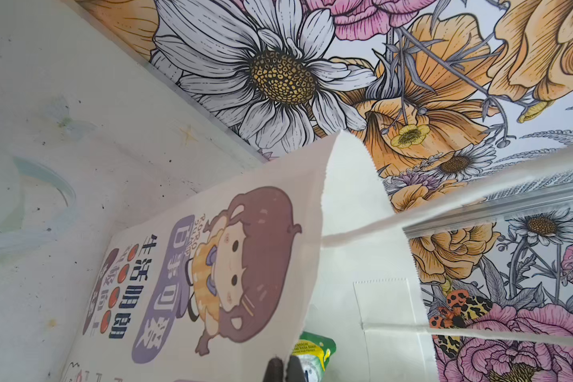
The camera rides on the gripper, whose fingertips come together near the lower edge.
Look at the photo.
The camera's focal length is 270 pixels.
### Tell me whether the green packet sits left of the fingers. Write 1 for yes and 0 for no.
0

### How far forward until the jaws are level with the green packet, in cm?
8.4 cm

